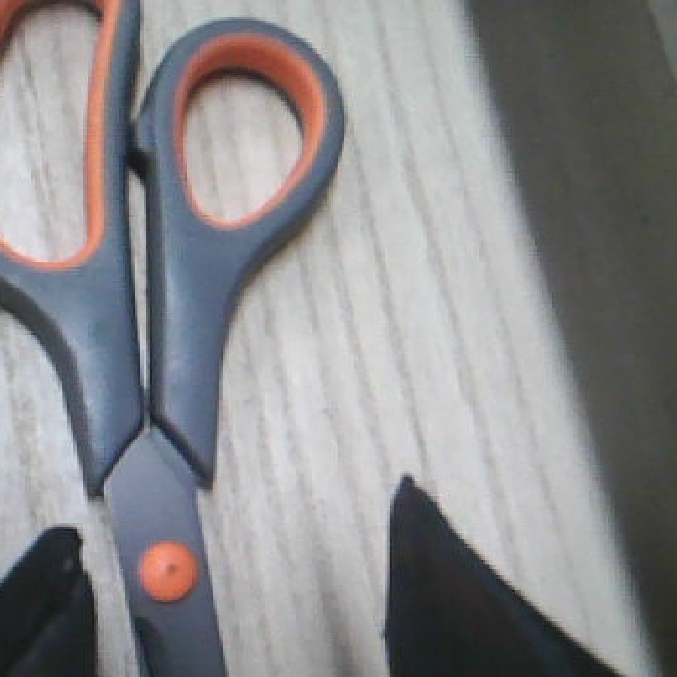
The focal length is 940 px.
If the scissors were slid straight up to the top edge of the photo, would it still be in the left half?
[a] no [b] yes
[b]
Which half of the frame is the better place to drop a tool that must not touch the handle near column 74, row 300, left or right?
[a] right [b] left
[a]
